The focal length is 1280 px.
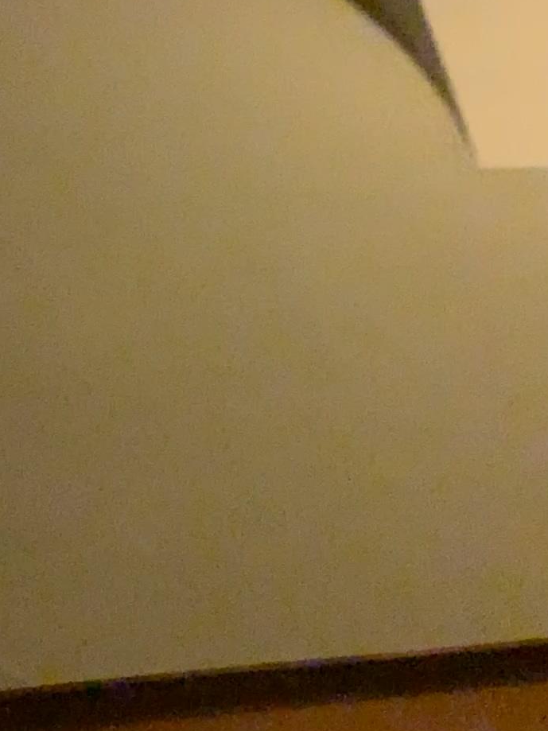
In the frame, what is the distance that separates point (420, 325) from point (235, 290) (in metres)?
0.40

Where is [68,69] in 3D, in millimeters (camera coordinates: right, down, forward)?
(-463, -669, 2833)

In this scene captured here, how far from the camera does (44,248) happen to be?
102 inches

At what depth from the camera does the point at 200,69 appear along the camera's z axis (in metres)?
2.93

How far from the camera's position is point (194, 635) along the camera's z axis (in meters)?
2.30

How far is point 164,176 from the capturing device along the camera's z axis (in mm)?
2756

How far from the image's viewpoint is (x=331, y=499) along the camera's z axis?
2.49 metres

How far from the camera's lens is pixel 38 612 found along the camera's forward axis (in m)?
2.24

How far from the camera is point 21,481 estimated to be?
7.68 feet

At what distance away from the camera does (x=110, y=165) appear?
2736 millimetres

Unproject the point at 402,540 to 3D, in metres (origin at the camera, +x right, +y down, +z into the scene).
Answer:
(0.24, 0.33, 2.48)

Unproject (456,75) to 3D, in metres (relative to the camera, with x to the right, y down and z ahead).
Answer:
(0.44, -0.70, 3.08)

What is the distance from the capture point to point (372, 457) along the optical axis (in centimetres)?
255
